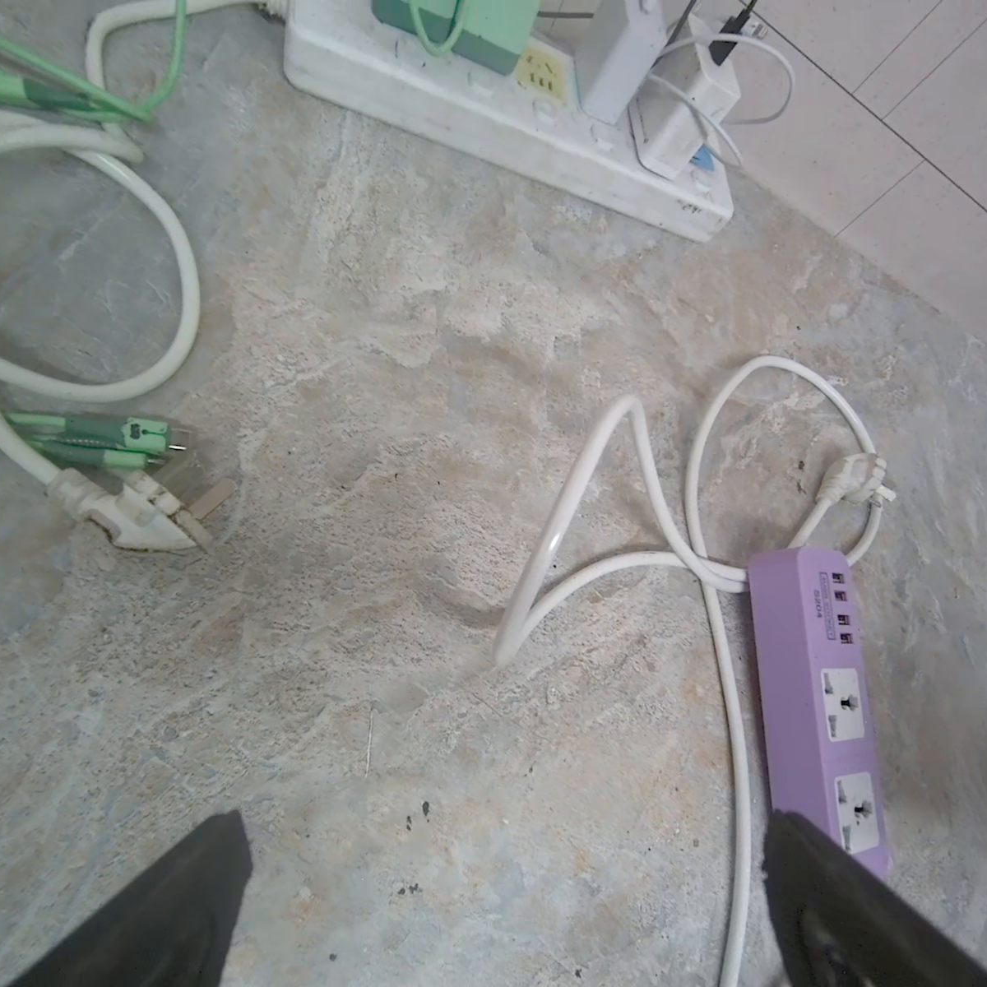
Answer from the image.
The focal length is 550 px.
Imagine someone sliding the white power strip at column 359, row 63 over to the purple power strip at column 824, row 776. Right or left, in the image?
right
Up or down: which image direction moves the gripper away from the white power strip at column 359, row 63?
down
Starting at the white power strip at column 359, row 63 in the picture, would you move down or up to reach the purple power strip at column 824, row 776?
down
